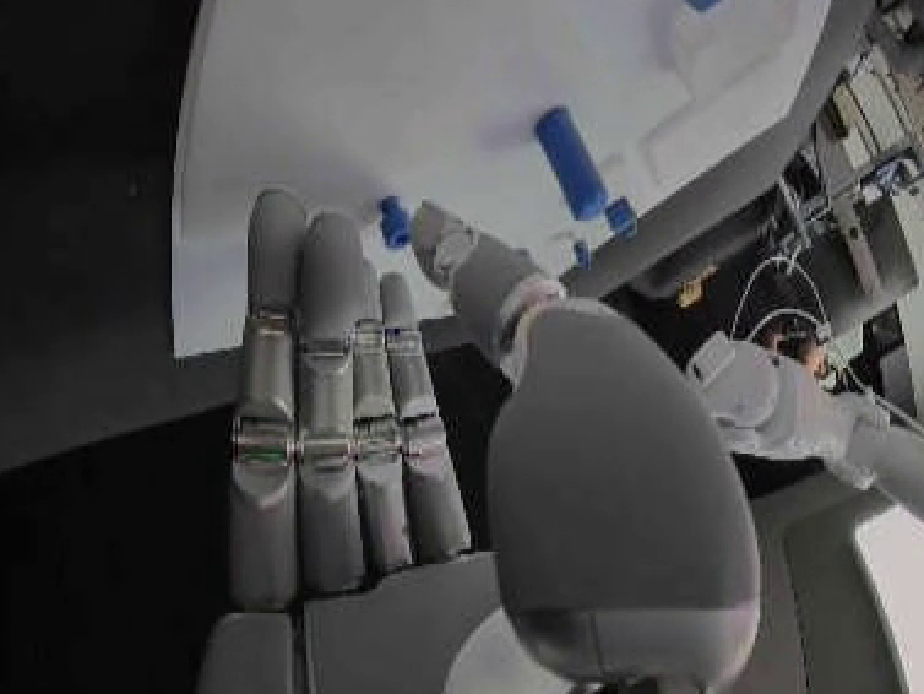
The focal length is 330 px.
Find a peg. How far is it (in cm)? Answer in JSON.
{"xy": [569, 163], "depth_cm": 11.6}
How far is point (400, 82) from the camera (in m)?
0.09
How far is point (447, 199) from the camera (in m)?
0.16
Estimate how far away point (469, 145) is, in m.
0.13
